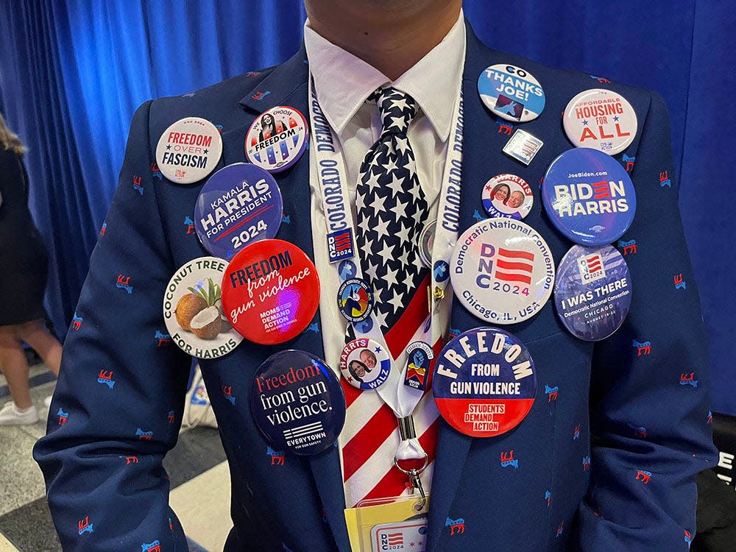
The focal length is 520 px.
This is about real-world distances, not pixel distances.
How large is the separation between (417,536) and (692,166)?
1044 millimetres

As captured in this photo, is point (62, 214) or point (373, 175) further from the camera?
point (62, 214)

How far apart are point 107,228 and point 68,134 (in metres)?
3.14

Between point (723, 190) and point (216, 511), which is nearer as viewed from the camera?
point (723, 190)

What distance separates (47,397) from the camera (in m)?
2.89

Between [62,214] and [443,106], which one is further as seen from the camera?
[62,214]

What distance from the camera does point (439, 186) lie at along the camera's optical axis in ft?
2.21

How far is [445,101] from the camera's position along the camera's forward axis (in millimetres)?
658

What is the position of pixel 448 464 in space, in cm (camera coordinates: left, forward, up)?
(-9, 59, -21)

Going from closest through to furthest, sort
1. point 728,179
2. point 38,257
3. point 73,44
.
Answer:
point 728,179 < point 38,257 < point 73,44

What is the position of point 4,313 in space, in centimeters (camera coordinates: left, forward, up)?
(173, 249, -18)

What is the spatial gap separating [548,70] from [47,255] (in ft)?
8.61

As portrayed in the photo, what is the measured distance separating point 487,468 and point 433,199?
33 cm

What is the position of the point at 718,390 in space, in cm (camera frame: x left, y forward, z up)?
(-86, 128, -28)

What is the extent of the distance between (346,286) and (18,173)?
237 centimetres

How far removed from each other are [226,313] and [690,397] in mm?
572

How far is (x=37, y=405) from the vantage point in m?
2.80

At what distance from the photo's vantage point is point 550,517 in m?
0.65

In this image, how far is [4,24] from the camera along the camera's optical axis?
336cm

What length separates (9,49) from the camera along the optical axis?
3.38 m

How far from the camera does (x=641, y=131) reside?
63 cm

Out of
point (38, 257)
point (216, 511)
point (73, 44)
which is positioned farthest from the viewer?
point (73, 44)

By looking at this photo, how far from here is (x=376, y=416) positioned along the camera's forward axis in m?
0.64
